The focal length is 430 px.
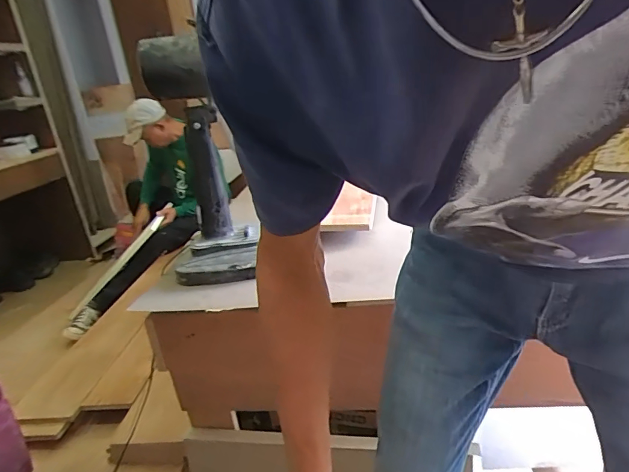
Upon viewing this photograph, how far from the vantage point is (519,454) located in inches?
43.60

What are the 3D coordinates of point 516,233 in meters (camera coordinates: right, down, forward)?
(0.132, -0.002, 0.278)

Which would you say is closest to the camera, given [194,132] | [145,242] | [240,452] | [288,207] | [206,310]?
[288,207]

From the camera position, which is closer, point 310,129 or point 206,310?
point 310,129

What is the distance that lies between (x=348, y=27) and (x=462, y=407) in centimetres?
45.4

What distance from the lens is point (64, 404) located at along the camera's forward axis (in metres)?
1.189

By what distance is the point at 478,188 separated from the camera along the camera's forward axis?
241 millimetres

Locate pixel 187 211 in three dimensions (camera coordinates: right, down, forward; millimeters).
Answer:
(-721, -142, 2420)

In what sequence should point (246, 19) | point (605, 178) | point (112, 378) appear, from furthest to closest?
point (112, 378), point (246, 19), point (605, 178)

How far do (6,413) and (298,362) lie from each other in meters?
0.510

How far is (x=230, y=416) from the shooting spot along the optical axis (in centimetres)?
95.2

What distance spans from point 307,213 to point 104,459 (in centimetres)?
105.3

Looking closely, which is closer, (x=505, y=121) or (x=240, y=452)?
(x=505, y=121)

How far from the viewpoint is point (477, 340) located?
0.503 m

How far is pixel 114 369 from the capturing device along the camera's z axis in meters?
1.317

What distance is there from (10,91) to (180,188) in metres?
1.016

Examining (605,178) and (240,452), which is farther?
(240,452)

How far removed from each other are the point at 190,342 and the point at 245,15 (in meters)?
0.689

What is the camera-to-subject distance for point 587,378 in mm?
480

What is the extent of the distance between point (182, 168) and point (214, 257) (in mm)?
1593

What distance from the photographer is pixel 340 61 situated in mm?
224

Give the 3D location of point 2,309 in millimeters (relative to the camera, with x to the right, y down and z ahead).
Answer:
(-1373, 322, 1876)

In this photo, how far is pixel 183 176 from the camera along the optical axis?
7.916 ft
